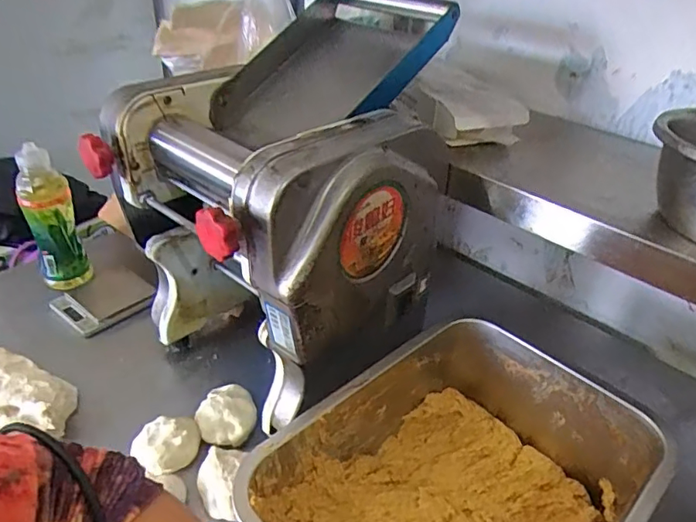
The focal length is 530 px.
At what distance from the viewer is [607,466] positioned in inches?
21.74

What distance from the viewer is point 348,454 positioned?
0.547 m

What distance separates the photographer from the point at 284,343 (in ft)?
1.675

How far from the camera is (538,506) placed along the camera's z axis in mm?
546

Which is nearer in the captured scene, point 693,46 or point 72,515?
point 72,515

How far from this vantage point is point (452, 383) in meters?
0.665

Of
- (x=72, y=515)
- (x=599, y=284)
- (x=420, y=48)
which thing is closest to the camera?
(x=72, y=515)

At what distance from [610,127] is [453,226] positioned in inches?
12.52

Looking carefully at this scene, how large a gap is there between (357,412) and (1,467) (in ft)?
1.086

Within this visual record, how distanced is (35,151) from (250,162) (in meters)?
0.464

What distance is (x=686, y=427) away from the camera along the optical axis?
67.8 centimetres

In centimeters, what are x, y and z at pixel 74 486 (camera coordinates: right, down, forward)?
(-13.7, 11.4, 27.3)

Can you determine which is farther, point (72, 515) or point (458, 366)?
point (458, 366)

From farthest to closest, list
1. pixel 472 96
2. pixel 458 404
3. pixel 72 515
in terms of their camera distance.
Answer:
pixel 472 96
pixel 458 404
pixel 72 515

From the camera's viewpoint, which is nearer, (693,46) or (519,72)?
(693,46)

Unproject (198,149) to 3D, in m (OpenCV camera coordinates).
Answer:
(-0.149, -0.111, 0.540)

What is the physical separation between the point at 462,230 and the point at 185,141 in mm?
572

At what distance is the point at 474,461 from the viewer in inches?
23.18

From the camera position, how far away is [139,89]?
0.566 m

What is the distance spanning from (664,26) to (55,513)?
0.812 metres

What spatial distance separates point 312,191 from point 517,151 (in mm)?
338

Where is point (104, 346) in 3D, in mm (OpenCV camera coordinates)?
(-340, 119, 759)

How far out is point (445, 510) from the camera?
0.509 meters
